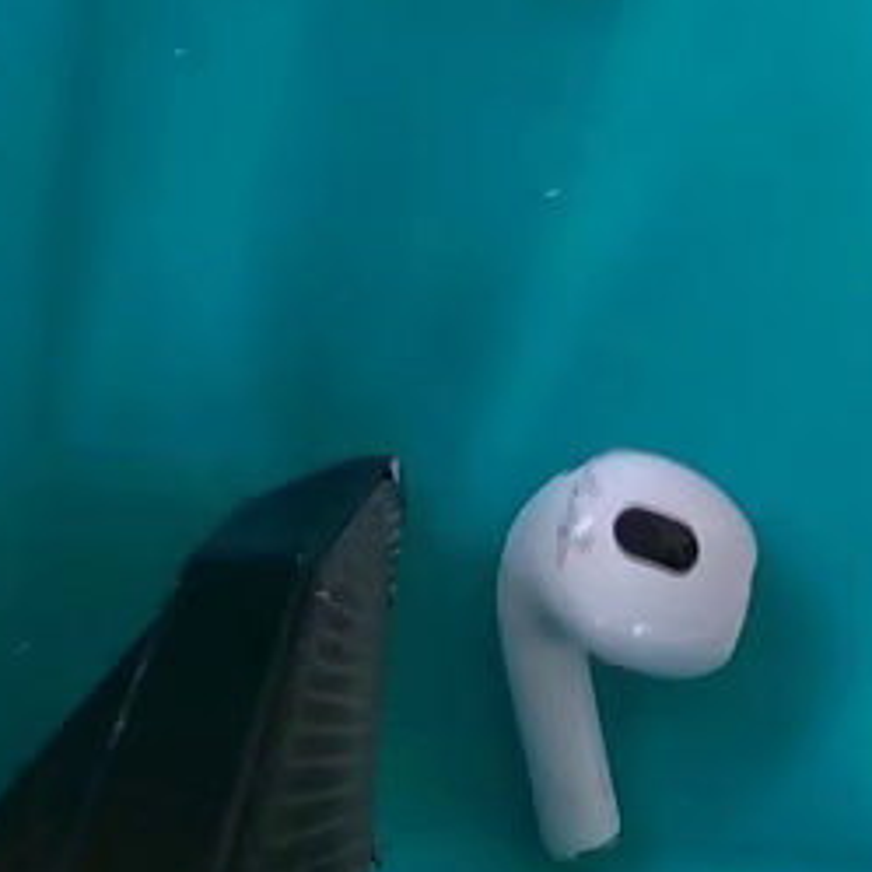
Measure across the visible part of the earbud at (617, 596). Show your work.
Actual span ≈ 2.6 cm
Edge pixels: (522, 745), (696, 474)
Span in pixels = sqrt((696 - 522)^2 + (745 - 474)^2) = 322 px
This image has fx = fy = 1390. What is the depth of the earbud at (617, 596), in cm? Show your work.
Distance from the camera = focal length * actual span / span in pixels = 1390 * 2.6 / 322 = 11.2 cm
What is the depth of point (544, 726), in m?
0.111
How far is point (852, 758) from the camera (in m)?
0.119
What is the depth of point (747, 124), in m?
0.115
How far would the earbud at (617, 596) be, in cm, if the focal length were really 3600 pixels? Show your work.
Distance from the camera = focal length * actual span / span in pixels = 3600 * 2.6 / 322 = 29.1 cm
